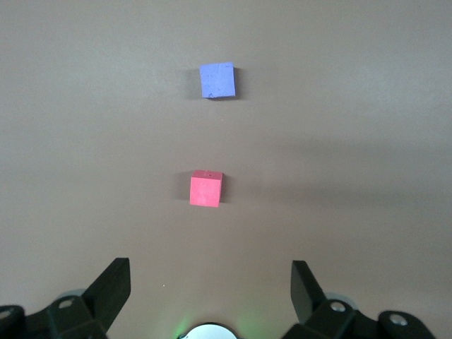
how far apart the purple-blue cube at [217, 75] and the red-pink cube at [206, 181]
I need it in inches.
about 8.0 in
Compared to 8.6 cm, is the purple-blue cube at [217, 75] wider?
no
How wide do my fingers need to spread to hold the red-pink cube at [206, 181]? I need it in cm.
about 6.0 cm
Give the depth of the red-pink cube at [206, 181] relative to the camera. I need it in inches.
about 21.7 in
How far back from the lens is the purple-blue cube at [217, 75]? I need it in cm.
about 50.3 cm
